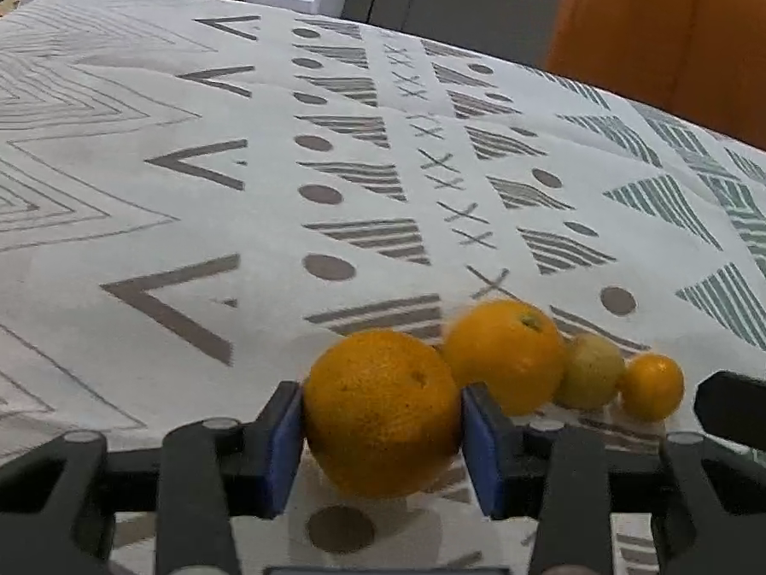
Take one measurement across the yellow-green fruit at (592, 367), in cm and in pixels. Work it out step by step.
True size ≈ 2.8 cm
Edges: (581, 412), (601, 336)
Size in the image = √((601 − 581)² + (412 − 336)²) = 79 px
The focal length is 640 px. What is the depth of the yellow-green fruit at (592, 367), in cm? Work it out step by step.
Distance from the camera = focal length × true size ÷ size in the image = 640 × 2.8 ÷ 79 = 22.7 cm
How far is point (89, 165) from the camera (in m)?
0.24
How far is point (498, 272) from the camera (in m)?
0.25
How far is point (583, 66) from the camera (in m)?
0.65
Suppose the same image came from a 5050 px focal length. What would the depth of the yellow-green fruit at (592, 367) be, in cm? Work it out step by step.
Distance from the camera = focal length × true size ÷ size in the image = 5050 × 2.8 ÷ 79 = 179.0 cm
